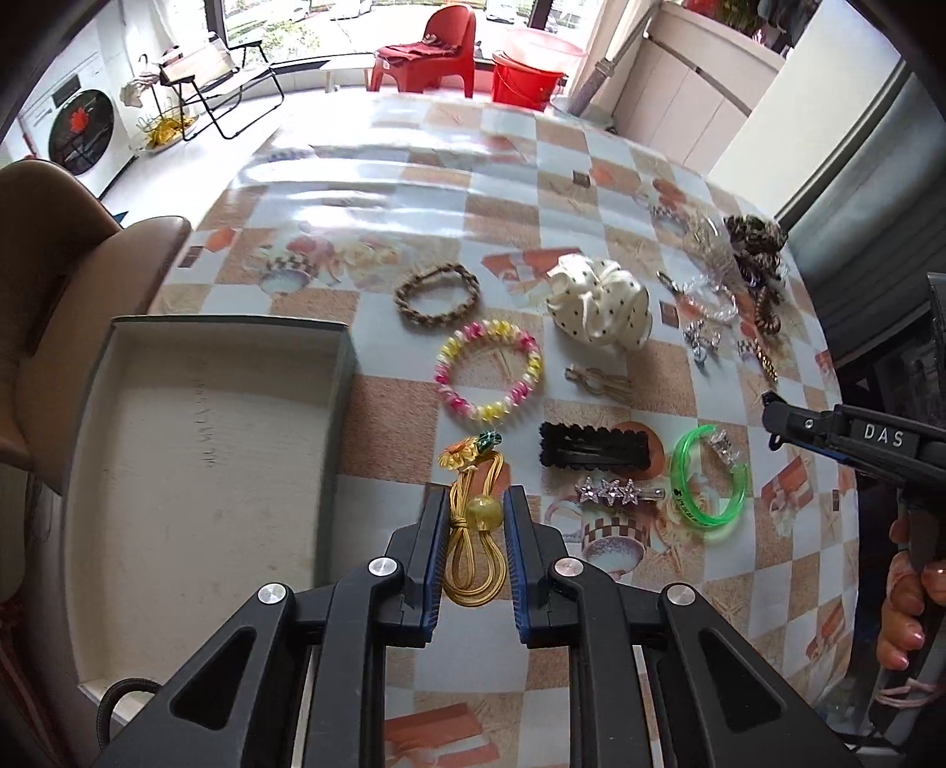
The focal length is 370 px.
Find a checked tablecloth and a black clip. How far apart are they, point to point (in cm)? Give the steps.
Checked tablecloth: pixel (552, 667), depth ≈ 17.8 cm
Black clip: pixel (594, 453), depth ≈ 22.4 cm
Offset across the image ≈ 13.3 cm
Depth offset = 22.4 - 17.8 = 4.6 cm
Total distance = √(offset across the image² + depth offset²) = √(13.3² + 4.6²) = 14.1 cm
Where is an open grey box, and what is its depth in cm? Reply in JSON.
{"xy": [195, 461], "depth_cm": 18.0}
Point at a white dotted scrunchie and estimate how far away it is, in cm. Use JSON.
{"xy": [601, 308], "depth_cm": 22.7}
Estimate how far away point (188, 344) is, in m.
0.201
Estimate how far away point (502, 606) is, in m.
0.189
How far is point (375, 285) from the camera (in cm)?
24.9
